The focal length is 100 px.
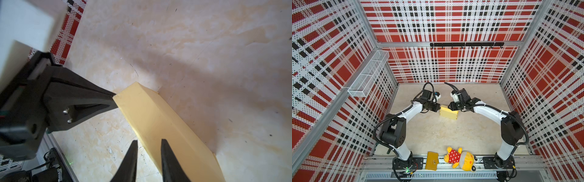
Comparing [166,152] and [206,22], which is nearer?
[166,152]

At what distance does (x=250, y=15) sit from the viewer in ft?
0.591

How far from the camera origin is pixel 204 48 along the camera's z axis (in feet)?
0.681

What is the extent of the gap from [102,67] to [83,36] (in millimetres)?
194

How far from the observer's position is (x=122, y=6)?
33.8 cm

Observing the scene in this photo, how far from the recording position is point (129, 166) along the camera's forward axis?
0.210 feet

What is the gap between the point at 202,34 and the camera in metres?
0.213

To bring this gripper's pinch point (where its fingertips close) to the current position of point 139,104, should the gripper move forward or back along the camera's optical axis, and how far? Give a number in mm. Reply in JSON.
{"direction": "forward", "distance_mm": 36}

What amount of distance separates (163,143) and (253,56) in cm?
20.7

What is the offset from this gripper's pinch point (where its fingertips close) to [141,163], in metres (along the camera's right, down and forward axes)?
(-0.014, 0.113, 0.142)

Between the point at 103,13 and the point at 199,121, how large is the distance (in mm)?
460

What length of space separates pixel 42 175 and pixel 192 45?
534 millimetres

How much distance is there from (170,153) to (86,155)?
36.2 centimetres

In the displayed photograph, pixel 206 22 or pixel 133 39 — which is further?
pixel 133 39

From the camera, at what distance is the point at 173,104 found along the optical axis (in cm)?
22.1

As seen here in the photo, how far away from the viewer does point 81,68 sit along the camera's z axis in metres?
0.400

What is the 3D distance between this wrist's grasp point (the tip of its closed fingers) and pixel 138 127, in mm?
26

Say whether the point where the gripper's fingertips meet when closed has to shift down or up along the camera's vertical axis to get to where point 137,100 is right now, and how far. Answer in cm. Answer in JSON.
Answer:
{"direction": "up", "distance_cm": 3.6}

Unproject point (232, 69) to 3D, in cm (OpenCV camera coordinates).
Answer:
(15.0, -3.1, 18.2)

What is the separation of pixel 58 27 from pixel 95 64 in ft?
1.016

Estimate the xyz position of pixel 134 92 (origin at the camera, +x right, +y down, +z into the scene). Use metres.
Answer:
(-0.018, 0.006, 0.138)

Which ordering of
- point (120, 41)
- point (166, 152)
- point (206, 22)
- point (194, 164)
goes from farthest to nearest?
point (120, 41)
point (206, 22)
point (194, 164)
point (166, 152)

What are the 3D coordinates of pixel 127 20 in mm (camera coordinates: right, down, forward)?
(-64, -198, 318)

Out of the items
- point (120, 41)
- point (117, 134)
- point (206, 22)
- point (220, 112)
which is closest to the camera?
point (220, 112)

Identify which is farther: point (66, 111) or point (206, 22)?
point (206, 22)

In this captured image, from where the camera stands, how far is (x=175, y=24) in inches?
9.58

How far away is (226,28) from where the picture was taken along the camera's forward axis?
194mm
